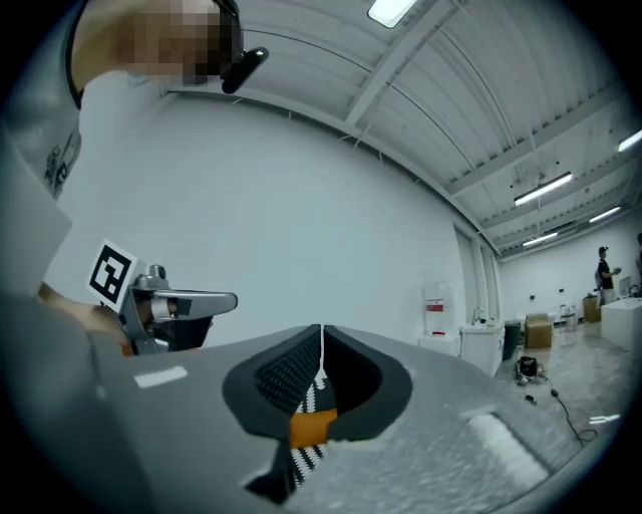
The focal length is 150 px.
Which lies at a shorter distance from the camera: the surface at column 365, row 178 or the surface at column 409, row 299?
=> surface at column 409, row 299
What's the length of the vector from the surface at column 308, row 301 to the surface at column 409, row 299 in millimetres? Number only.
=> 894
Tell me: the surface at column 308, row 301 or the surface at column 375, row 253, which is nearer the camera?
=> surface at column 308, row 301
